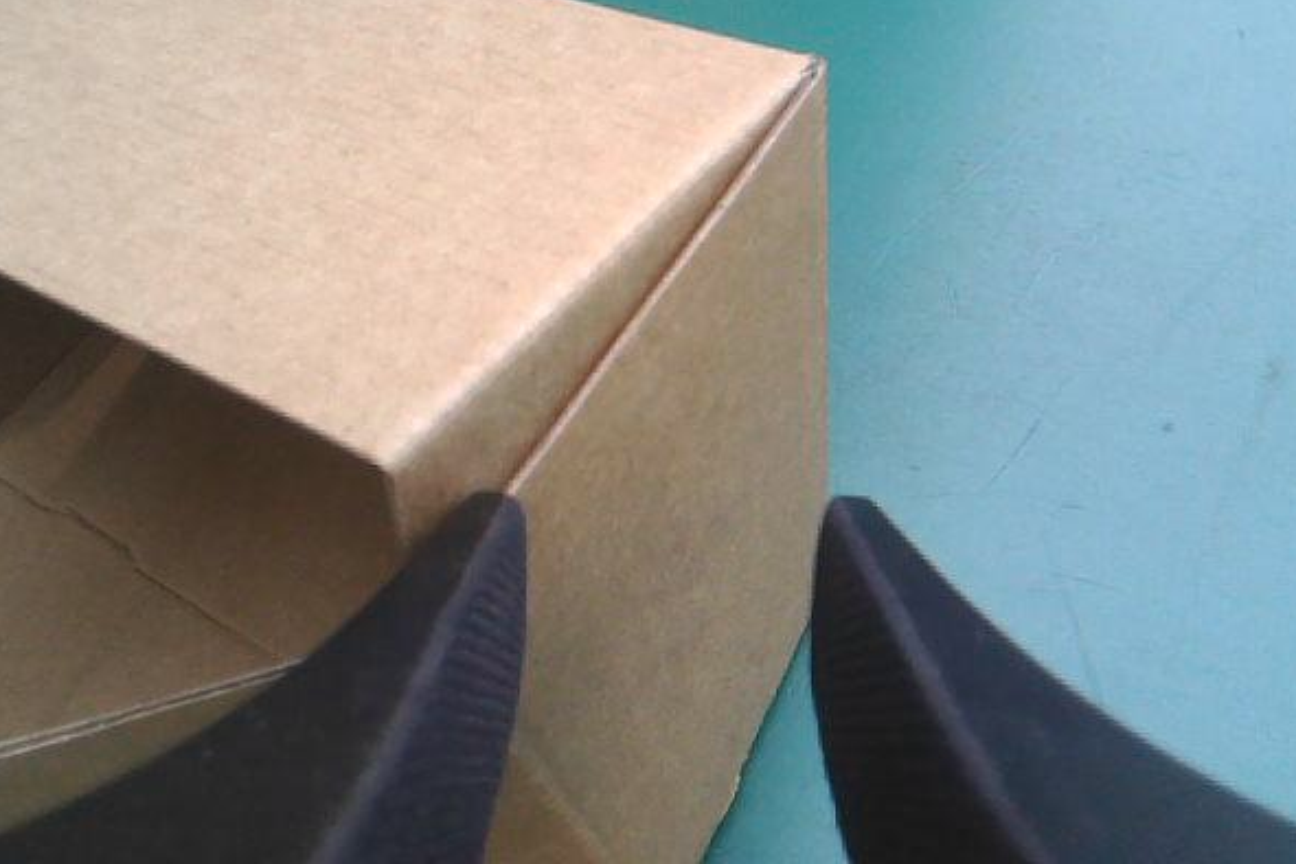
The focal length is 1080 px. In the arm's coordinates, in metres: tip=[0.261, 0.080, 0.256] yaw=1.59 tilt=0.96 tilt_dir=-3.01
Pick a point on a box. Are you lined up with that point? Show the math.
Box: pixel (347, 237)
Where the gripper would land, going straight down: (774, 823)
Offset right in the image ≈ -0.039 m
Offset up in the image ≈ 0.041 m
Image right, in the arm's axes = (cos(yaw), sin(yaw)) = (cos(1.59), sin(1.59)) = (-0.019, 1.000)
Image up, in the arm's axes = (-sin(yaw), cos(yaw)) = (-1.000, -0.019)
Move = offset right × image right + offset up × image up = -0.039 × (-0.019, 1.000) + 0.041 × (-1.000, -0.019) = (-0.040, -0.040) m
Target = tip + move = (0.261, 0.080) + (-0.040, -0.040) = (0.221, 0.040) m
Distance to move = √((-0.040)² + (-0.040)²) = 0.057 m
Lined up (within 0.02 m)? 0.057 ≥ 0.02, so no
